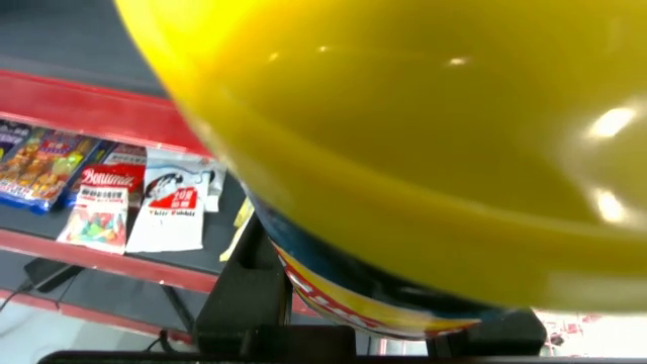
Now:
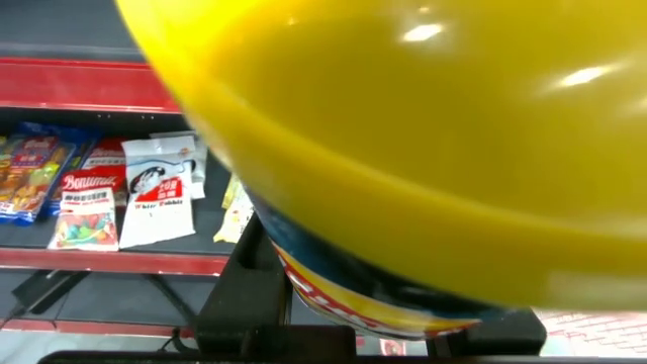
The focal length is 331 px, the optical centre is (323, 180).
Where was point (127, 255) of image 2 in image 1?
[132, 260]
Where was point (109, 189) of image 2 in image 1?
[125, 190]
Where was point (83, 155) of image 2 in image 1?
[107, 149]
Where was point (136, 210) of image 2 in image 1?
[148, 216]
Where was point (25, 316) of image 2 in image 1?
[32, 293]
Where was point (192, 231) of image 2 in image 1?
[200, 245]
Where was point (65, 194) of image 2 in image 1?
[82, 188]
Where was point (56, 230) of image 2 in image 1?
[68, 222]
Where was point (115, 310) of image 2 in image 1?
[116, 303]
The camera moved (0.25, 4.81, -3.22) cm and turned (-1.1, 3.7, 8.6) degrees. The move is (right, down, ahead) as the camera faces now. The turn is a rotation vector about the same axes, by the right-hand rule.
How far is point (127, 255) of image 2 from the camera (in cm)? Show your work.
In image 1: (132, 260)
Lens distortion: small
Without the rotation = (132, 260) rotated by (1.1, -3.7, -8.6) degrees = (118, 287)
Shift in y = 287 - 255 = 32 px
Pixels from centre = 287 - 180 = 107 px
Depth = (focal length * move down - pixels from centre * move ahead) / shift = (331 * 4.81 - 107 * (-3.22)) / 32 = (1592.11 - (-344.54)) / 32 = 1936.65 / 32 = 60.5 cm
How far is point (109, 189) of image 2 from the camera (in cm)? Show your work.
In image 1: (125, 190)
Lens distortion: small
Without the rotation = (125, 190) rotated by (1.1, -3.7, -8.6) degrees = (99, 216)
Shift in y = 216 - 189 = 27 px
Pixels from centre = 216 - 180 = 36 px
Depth = (focal length * move down - pixels from centre * move ahead) / shift = (331 * 4.81 - 36 * (-3.22)) / 27 = (1592.11 - (-115.92)) / 27 = 1708.03 / 27 = 63.3 cm
